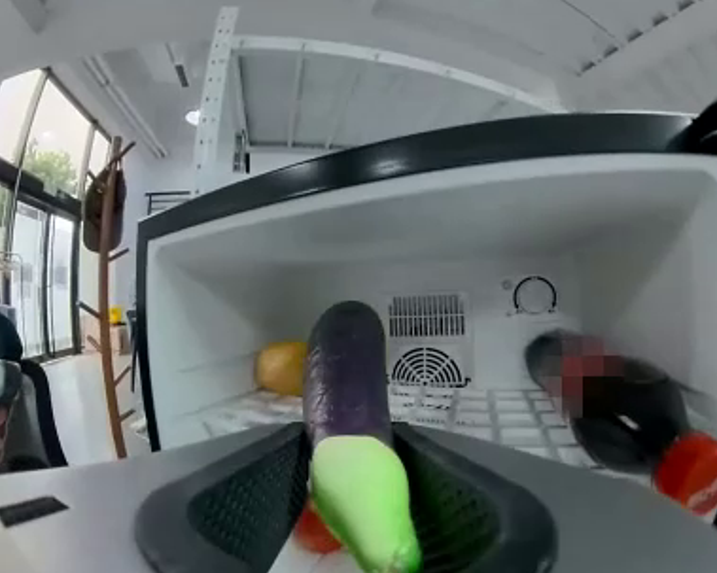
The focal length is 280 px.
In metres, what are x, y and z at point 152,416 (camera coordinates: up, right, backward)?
(-0.114, -0.177, -0.201)

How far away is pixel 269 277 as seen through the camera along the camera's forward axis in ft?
1.09

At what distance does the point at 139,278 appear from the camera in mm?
208

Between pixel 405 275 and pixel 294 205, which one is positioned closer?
pixel 294 205

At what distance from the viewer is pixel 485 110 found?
92.2 centimetres

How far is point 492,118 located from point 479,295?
1.02m

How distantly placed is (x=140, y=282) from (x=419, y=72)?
906 millimetres

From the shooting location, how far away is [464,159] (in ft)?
0.39

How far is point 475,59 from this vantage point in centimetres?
142.3

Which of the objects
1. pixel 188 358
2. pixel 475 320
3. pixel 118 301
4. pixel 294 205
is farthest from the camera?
pixel 118 301

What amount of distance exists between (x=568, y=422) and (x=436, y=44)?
195.7 centimetres

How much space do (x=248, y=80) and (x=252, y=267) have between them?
2.535 ft

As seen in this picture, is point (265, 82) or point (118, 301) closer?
point (265, 82)

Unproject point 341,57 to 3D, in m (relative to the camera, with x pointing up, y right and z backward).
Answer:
(0.632, -0.043, -0.660)

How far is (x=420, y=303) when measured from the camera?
32.7 cm

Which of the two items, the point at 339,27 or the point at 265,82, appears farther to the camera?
the point at 339,27

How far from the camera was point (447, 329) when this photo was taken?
0.32m

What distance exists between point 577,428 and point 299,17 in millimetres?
1893

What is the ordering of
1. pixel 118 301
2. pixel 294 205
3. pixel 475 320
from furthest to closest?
pixel 118 301 > pixel 475 320 > pixel 294 205

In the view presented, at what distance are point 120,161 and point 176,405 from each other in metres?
0.93

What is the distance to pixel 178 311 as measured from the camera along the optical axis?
223 millimetres

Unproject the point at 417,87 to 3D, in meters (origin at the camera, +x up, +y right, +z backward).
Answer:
(0.646, 0.195, -0.810)

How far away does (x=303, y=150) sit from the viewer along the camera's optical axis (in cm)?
118.9
